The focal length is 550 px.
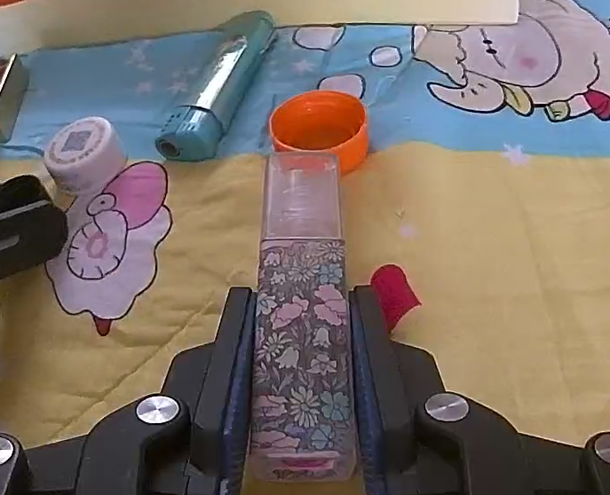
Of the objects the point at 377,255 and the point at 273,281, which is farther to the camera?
the point at 377,255

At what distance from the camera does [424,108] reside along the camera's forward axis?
0.572 feet

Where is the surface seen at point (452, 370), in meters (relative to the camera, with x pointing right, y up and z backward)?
(0.032, -0.028, -0.117)

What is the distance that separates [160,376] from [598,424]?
3.99 inches

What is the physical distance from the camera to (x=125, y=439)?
0.248 feet

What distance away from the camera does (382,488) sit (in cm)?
7.5

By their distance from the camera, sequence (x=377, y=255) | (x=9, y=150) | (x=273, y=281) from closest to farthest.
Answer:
(x=273, y=281) < (x=377, y=255) < (x=9, y=150)

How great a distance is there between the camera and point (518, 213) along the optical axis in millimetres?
140

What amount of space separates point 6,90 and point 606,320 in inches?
10.03

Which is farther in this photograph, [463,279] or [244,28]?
[244,28]

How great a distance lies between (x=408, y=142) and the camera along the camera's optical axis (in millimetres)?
166

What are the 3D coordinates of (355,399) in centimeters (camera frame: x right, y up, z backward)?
(0.9, -2.8, -9.8)

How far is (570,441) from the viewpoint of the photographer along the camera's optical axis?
0.099 m

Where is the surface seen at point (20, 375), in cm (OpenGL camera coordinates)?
(-7.9, -3.8, -13.6)

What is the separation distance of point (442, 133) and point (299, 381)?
9.7 centimetres

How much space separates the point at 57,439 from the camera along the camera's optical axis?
123 mm

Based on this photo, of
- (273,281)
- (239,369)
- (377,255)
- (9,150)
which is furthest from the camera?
(9,150)

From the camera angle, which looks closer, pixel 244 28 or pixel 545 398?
pixel 545 398

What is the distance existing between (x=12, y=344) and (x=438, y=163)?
137mm

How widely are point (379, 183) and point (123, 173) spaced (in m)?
0.090

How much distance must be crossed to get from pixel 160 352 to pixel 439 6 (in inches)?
6.56

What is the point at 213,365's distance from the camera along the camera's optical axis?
0.314ft

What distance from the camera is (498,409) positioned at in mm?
108
